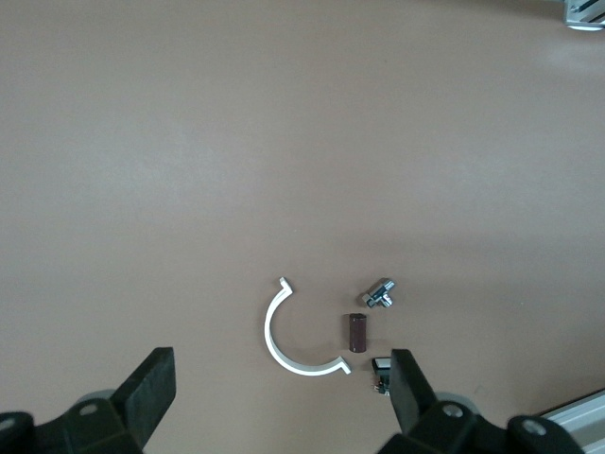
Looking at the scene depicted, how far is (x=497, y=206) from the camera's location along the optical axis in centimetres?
63.7

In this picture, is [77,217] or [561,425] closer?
[77,217]

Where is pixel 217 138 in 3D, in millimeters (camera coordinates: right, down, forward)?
(-144, -152, 603)

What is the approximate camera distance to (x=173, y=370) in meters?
0.16

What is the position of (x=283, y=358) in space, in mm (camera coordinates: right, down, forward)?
(-38, 219, 626)

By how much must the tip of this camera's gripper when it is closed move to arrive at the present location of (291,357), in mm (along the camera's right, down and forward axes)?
(-14, 158, 475)

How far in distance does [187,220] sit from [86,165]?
18.6cm

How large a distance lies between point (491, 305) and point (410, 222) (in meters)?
0.21

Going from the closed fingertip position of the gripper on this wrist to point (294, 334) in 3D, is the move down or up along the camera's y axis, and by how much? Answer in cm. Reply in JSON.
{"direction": "down", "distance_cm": 11.7}

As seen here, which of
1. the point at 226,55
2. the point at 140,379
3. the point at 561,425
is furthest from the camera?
the point at 561,425

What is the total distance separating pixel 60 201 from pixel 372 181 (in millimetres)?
520

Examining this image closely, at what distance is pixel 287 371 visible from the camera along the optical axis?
641 mm

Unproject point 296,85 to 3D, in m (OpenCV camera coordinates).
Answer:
(-0.015, -0.240, 0.603)

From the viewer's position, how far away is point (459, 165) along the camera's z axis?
0.63 metres

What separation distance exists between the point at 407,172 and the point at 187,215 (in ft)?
1.24

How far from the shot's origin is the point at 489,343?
2.153 ft

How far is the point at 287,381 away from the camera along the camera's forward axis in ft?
2.11

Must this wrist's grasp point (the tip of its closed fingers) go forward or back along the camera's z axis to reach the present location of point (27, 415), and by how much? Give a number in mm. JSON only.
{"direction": "back", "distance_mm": 54}

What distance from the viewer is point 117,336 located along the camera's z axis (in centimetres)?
62.2

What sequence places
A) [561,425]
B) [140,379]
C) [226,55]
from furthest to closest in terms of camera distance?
[561,425]
[226,55]
[140,379]

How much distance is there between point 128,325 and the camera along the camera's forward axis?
62.1 centimetres

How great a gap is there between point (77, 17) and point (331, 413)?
784mm

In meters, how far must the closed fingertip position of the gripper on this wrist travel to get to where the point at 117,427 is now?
0.07

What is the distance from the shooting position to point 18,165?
591 millimetres

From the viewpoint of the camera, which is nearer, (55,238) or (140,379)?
(140,379)

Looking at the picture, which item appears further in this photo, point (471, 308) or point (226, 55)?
point (471, 308)

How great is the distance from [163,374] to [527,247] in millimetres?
677
